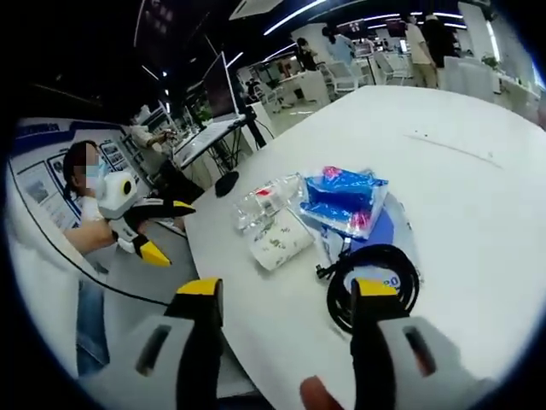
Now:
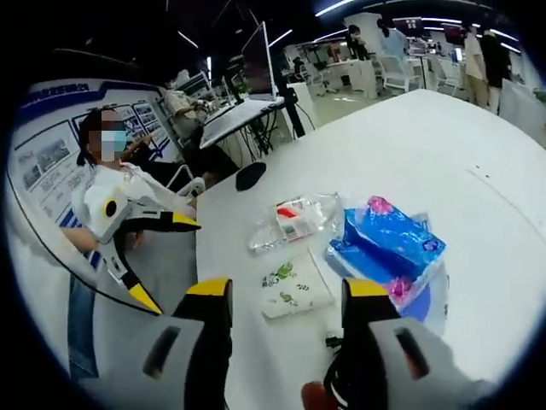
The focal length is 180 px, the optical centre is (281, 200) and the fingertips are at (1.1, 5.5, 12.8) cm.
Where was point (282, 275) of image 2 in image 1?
[268, 227]
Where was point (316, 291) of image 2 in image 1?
[296, 232]
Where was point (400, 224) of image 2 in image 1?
[351, 179]
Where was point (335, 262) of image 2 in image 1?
[308, 218]
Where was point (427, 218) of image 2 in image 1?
[371, 171]
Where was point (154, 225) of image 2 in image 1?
[158, 212]
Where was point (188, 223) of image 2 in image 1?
[186, 206]
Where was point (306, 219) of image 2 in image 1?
[278, 194]
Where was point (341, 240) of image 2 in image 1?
[308, 202]
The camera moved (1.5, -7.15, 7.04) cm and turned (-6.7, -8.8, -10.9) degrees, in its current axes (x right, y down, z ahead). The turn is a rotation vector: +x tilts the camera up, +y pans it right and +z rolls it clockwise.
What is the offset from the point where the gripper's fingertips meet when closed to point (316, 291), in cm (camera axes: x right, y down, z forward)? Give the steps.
In image 1: (296, 232)
Lens distortion: too large to triangulate
Depth ≈ 16.2 cm
Right of the camera ≈ 3.5 cm
Down from the camera ≈ 9.2 cm
From the fingertips = (right, down, depth) − fingertips = (3.5, 9.2, 16.2) − (1.1, 5.5, 12.8) = (2.4, 3.7, 3.4) cm
Between the fingers? no
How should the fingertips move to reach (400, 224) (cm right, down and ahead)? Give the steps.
In image 1: (351, 179)
Lens distortion: too large to triangulate
Depth ≈ 18.8 cm
Right of the camera ≈ 14.9 cm
Down from the camera ≈ 3.0 cm
From the fingertips = (right, down, depth) − fingertips = (14.9, 3.0, 18.8) − (1.1, 5.5, 12.8) = (13.8, -2.5, 6.0) cm
Between the fingers? no
